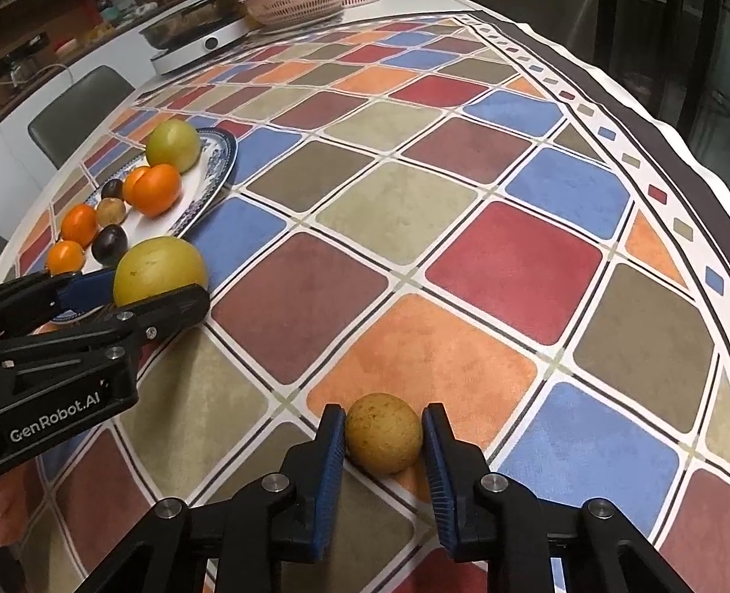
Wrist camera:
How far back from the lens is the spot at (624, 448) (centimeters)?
10.2 cm
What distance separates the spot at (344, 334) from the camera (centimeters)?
15.4 cm
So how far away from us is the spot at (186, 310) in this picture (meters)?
0.146 m
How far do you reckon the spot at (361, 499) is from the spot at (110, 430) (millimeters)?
138 mm
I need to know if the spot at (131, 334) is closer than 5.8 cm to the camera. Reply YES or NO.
NO
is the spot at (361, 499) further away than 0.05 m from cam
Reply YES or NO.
YES
